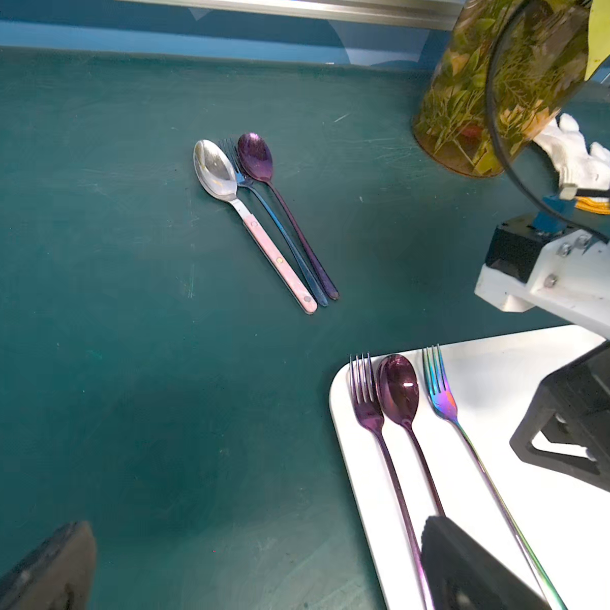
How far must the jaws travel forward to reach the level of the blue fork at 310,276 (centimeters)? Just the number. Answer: 25
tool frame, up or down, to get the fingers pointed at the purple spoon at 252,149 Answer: up
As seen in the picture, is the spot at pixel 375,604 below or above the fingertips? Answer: below
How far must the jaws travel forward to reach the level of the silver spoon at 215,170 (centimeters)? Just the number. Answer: 32
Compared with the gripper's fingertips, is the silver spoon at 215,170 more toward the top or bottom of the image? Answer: top
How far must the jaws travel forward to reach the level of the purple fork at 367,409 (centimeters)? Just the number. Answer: 15
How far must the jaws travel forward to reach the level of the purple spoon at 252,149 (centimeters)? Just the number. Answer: 34
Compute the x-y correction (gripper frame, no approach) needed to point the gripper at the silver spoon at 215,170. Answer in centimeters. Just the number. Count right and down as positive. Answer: [-4, -6]
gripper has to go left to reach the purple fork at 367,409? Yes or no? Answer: no
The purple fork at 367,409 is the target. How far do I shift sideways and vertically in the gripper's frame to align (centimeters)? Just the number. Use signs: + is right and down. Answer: [9, 9]
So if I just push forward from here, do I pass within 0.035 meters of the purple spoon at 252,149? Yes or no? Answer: no
